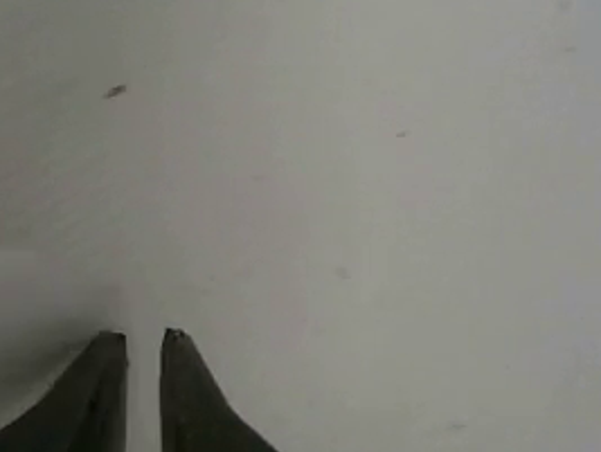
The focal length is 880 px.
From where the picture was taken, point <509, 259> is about 25cm away.
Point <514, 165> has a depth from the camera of 24cm.
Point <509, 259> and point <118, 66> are 12cm apart.
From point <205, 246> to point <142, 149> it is 3cm.
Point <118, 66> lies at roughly 18cm from the camera.
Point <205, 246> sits 20cm from the camera.
